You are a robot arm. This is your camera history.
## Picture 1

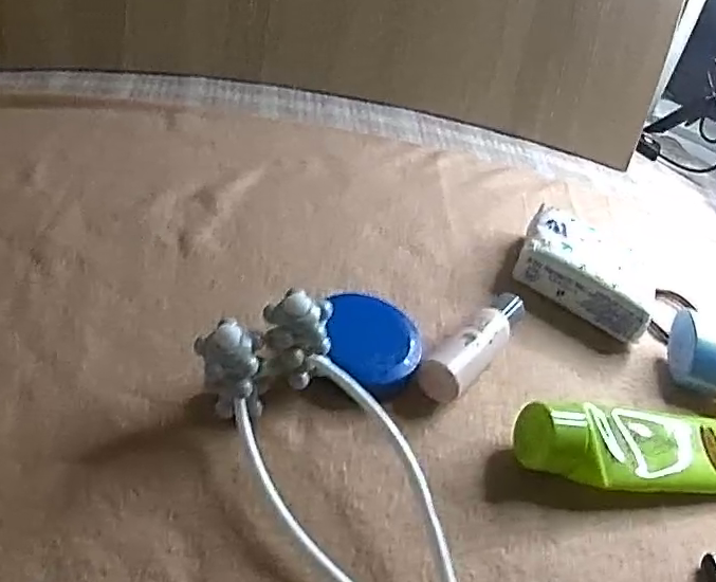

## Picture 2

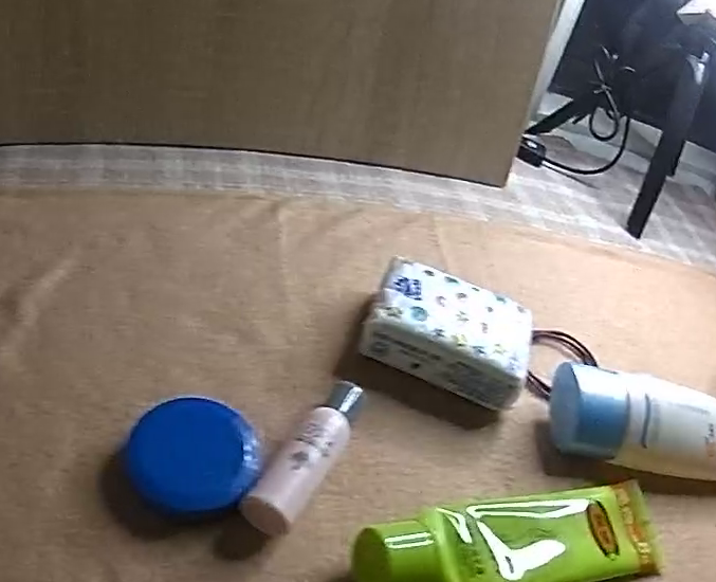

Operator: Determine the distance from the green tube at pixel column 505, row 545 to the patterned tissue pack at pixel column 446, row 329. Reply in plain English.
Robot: Around 4.0 in, point to point.
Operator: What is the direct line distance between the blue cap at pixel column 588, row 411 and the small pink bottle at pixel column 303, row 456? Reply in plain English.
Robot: Straight line: 5.6 in.
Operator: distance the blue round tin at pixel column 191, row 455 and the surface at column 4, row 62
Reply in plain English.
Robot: That's roughly 11.1 in.
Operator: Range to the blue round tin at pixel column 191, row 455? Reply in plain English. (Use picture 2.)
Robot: 9.2 in, roughly.
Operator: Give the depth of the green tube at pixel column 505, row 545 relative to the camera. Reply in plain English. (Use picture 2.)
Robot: It's about 9.6 in away.
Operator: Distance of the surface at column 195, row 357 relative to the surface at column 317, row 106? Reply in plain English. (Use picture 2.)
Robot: Just about 8.1 in.
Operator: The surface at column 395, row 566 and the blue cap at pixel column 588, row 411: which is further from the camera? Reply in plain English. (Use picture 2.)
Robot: The blue cap at pixel column 588, row 411 sits farther back.
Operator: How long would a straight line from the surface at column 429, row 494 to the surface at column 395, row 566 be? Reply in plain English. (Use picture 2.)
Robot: Roughly 2.4 in.
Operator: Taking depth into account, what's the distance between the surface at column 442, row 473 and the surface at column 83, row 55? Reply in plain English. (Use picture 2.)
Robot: Around 12.3 in.
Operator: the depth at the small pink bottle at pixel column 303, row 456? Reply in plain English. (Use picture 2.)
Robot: 9.5 in from the camera.
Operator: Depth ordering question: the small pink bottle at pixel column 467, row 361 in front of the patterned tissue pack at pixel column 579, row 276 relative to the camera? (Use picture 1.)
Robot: yes
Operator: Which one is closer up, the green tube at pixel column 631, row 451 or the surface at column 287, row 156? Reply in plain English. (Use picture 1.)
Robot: The green tube at pixel column 631, row 451.
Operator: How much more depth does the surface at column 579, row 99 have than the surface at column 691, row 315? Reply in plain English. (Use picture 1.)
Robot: By about 5.5 in.
